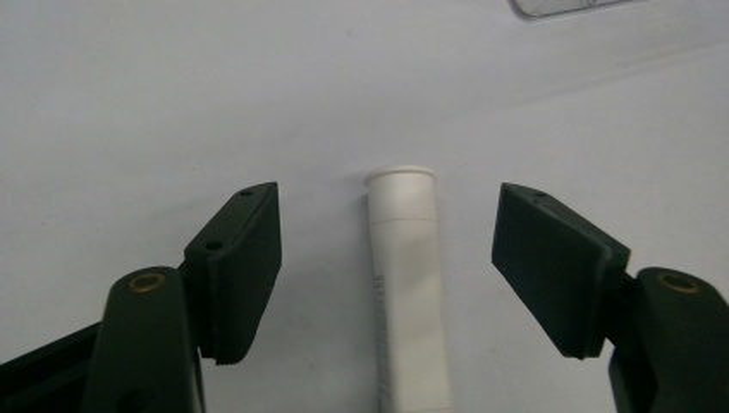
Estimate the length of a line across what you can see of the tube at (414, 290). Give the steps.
Physical span ≈ 2.4 cm
Endpoints: (375, 293), (442, 288)
Span in pixels = √((442 − 375)² + (293 − 288)²) = 67 px
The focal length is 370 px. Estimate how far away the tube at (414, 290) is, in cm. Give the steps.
Depth = focal length × physical span / span in pixels = 370 × 2.4 / 67 = 13.3 cm
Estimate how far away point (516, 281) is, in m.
0.097
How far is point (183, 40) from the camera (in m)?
0.155
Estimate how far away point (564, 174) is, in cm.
16.9
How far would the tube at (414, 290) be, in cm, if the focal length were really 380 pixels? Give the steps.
Depth = focal length × physical span / span in pixels = 380 × 2.4 / 67 = 13.6 cm
